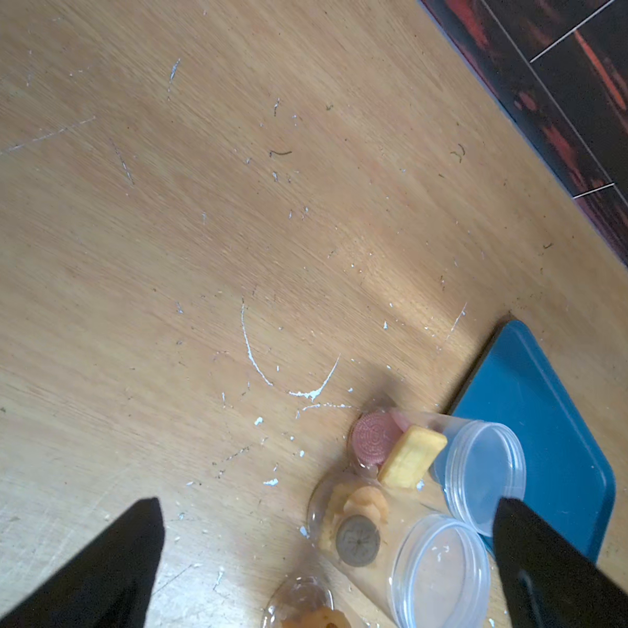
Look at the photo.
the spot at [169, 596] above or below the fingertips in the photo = Below
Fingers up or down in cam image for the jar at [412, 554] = Down
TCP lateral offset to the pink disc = Right by 48 millimetres
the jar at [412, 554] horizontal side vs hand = Right
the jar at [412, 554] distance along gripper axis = 59 millimetres
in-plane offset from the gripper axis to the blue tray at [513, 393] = Right by 231 millimetres and down by 180 millimetres
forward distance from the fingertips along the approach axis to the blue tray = 278 millimetres
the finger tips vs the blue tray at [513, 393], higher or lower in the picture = Lower
